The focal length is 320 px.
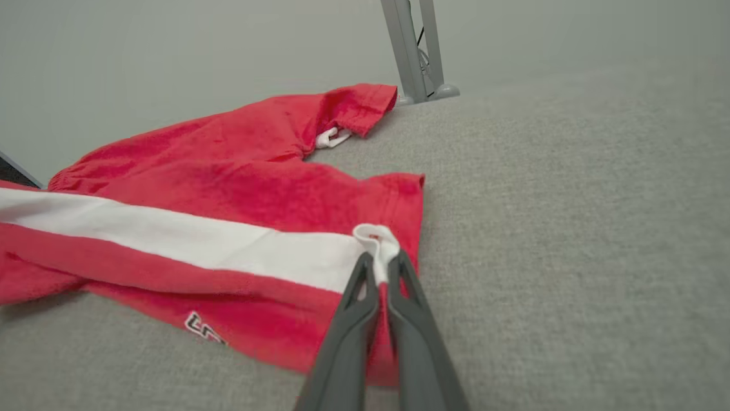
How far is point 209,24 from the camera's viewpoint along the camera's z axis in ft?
1.681

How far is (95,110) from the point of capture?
66.0cm

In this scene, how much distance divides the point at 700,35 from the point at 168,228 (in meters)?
0.648

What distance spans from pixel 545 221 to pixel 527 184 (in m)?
0.026

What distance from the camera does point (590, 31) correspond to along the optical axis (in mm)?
436

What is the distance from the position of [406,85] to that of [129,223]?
1.509 ft

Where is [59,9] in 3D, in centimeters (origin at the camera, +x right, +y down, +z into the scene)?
(-49.1, -31.6, 52.6)

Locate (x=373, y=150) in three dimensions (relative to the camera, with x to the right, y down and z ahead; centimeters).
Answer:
(0.5, -3.7, 21.7)

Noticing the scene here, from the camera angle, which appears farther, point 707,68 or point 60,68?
point 60,68

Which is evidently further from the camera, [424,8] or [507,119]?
[424,8]

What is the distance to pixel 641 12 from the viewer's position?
0.408 metres

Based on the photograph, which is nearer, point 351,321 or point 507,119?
point 351,321

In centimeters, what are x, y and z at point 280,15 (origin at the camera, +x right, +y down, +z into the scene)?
(-12.3, -27.5, 48.8)

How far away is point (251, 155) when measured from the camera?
22.8 centimetres

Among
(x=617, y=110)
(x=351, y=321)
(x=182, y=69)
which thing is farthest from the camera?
(x=182, y=69)

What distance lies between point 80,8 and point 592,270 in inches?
29.55

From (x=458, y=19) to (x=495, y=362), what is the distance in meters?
0.491

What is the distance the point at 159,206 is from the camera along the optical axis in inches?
7.22

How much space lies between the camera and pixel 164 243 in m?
0.157

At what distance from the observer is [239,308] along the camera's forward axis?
131mm

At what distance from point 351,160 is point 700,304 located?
7.00 inches

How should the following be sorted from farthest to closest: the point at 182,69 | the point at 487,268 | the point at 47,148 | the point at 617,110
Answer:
the point at 47,148 → the point at 182,69 → the point at 617,110 → the point at 487,268

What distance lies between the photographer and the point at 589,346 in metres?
0.088
